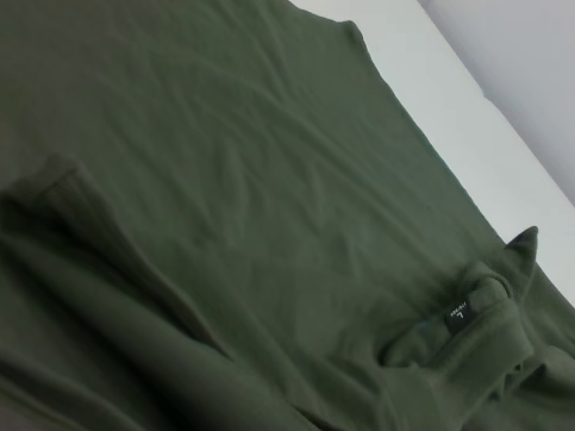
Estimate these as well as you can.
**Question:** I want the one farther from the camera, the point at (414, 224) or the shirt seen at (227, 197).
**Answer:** the point at (414, 224)

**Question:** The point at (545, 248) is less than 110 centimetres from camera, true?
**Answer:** yes

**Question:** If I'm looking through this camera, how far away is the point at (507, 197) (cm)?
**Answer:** 71.0 centimetres

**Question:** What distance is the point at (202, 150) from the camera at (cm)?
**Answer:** 37.8 centimetres

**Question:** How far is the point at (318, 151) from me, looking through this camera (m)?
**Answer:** 0.461 metres

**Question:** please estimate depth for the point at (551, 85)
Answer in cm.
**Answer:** 96.4 centimetres

